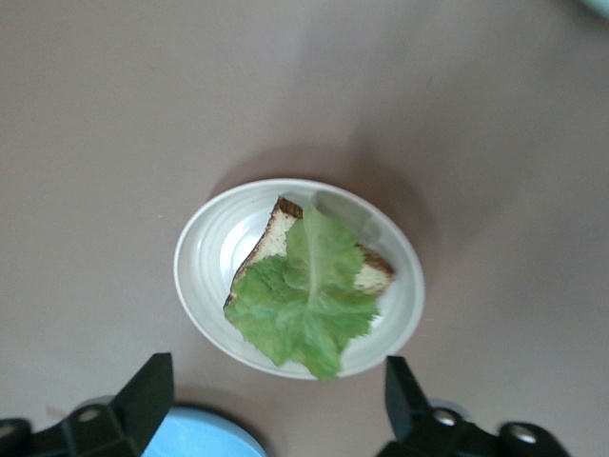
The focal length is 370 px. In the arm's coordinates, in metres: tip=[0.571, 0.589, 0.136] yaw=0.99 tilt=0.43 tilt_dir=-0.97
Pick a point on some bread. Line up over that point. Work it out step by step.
Bread: pixel (276, 233)
Where the gripper would land: (311, 259)
Error right in the image ≈ -0.033 m
Error up in the image ≈ -0.006 m (measured parallel to the ground, though from here the point appears above the landing spot)
Image right, in the arm's axes = (cos(yaw), sin(yaw)) = (cos(0.99), sin(0.99)) = (0.549, 0.836)
Image up, in the arm's axes = (-sin(yaw), cos(yaw)) = (-0.836, 0.549)
Move = error right × image right + error up × image up = -0.033 × (0.549, 0.836) + (-0.006) × (-0.836, 0.549) = (-0.013, -0.031) m
Target = tip + move = (0.571, 0.589) + (-0.013, -0.031) = (0.558, 0.558) m
Distance to move = √((-0.013)² + (-0.031)²) = 0.034 m
Lined up before the move (within 0.02 m)? 0.034 ≥ 0.02, so no
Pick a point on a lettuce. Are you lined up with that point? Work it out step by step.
Lettuce: pixel (304, 306)
Where the gripper would land: (311, 259)
Error right in the image ≈ -0.003 m
Error up in the image ≈ -0.028 m
Image right, in the arm's axes = (cos(yaw), sin(yaw)) = (cos(0.99), sin(0.99)) = (0.549, 0.836)
Image up, in the arm's axes = (-sin(yaw), cos(yaw)) = (-0.836, 0.549)
Move = error right × image right + error up × image up = -0.003 × (0.549, 0.836) + (-0.028) × (-0.836, 0.549) = (0.022, -0.018) m
Target = tip + move = (0.571, 0.589) + (0.022, -0.018) = (0.593, 0.571) m
Distance to move = √(0.022² + (-0.018)²) = 0.028 m
Lined up (within 0.02 m)? 0.028 ≥ 0.02, so no
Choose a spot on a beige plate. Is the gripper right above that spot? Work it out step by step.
Beige plate: pixel (204, 275)
Where the gripper would land: (311, 259)
Error right in the image ≈ -0.099 m
Error up in the image ≈ -0.054 m
Image right, in the arm's axes = (cos(yaw), sin(yaw)) = (cos(0.99), sin(0.99)) = (0.549, 0.836)
Image up, in the arm's axes = (-sin(yaw), cos(yaw)) = (-0.836, 0.549)
Move = error right × image right + error up × image up = -0.099 × (0.549, 0.836) + (-0.054) × (-0.836, 0.549) = (-0.009, -0.112) m
Target = tip + move = (0.571, 0.589) + (-0.009, -0.112) = (0.562, 0.477) m
Distance to move = √((-0.009)² + (-0.112)²) = 0.112 m
Lined up (within 0.02 m)? 0.112 ≥ 0.02, so no
